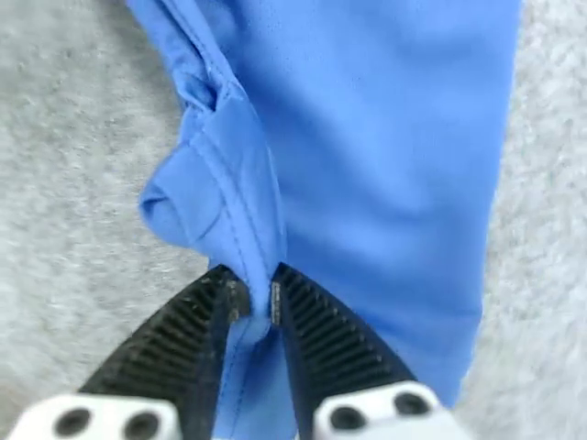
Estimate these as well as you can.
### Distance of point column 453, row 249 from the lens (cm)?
About 17.3 centimetres.

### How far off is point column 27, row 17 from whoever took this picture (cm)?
About 15.1 centimetres.

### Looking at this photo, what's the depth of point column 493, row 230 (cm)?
About 18.8 centimetres.

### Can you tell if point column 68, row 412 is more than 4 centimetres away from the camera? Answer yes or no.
Yes.

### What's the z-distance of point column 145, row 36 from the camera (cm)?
About 15.3 centimetres.

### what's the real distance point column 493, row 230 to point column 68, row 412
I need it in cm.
About 17.6 centimetres.

